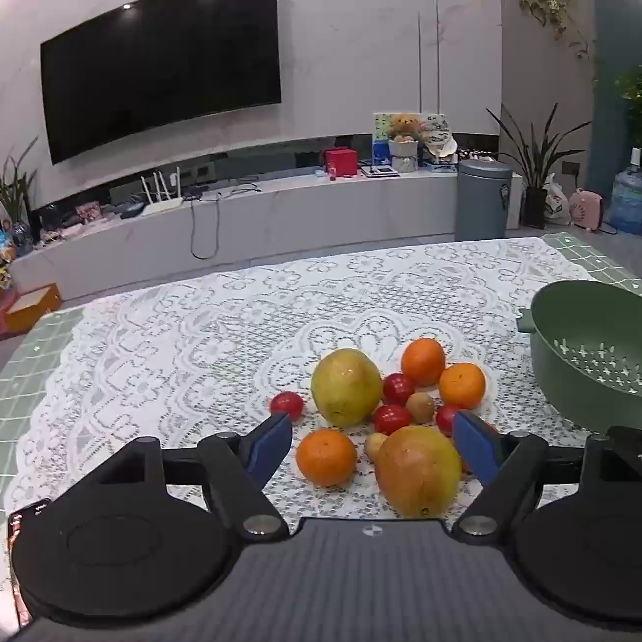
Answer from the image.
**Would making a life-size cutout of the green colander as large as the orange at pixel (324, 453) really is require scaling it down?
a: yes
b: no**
a

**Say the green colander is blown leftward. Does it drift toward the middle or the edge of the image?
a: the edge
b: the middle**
b

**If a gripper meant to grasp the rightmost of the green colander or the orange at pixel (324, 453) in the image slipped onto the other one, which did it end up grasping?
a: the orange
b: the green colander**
a

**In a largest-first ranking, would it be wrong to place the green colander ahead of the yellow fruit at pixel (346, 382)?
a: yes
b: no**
b

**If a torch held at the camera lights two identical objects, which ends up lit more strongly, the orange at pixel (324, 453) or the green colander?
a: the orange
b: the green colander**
a

